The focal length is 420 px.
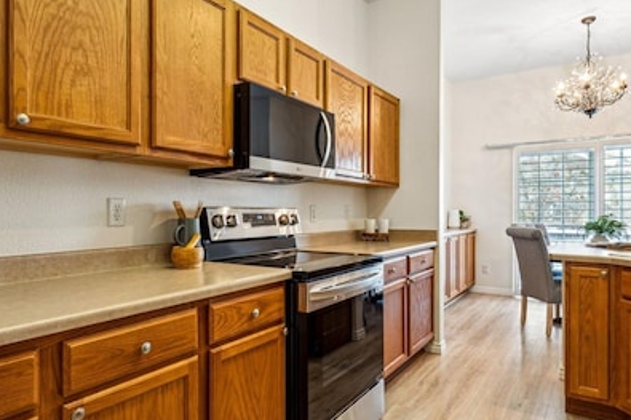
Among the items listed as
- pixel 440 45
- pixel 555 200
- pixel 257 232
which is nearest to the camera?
pixel 257 232

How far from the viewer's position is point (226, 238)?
6.98 feet

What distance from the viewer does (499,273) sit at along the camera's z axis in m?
5.57

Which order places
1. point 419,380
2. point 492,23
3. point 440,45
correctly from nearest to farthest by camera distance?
point 419,380 < point 440,45 < point 492,23

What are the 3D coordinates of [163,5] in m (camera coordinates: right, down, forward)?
(-0.59, -0.80, 1.64)

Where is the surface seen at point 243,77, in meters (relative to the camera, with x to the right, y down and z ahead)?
(-0.35, -0.63, 2.01)

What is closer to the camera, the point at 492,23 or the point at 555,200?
the point at 492,23

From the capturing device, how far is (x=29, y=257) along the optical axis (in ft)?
4.86

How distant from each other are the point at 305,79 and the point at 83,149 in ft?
4.64

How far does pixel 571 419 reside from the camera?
2.29 metres

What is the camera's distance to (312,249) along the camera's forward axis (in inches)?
110

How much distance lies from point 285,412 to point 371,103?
2248 mm

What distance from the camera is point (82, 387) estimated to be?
3.44 feet

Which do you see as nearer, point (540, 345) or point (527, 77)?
point (540, 345)

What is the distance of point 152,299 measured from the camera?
1188mm

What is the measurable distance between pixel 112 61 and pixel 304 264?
3.55 feet

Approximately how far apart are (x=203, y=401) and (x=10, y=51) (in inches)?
47.8

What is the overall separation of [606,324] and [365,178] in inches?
64.8

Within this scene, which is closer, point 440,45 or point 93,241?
point 93,241

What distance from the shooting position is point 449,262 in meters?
4.72

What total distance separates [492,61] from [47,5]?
503 cm

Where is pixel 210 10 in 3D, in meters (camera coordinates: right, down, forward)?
(-0.46, -0.88, 1.84)

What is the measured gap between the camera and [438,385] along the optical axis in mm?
2735
